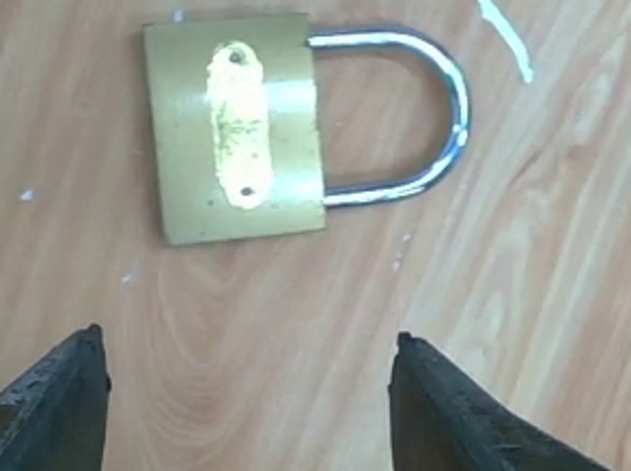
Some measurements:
Operator: What gripper opening do I need for the padlock?
Robot: Approx. 6.4 centimetres
Operator: Whats the length of the padlock
Robot: Approx. 10.0 centimetres
Operator: the depth at the padlock?
Robot: Approx. 27.7 centimetres
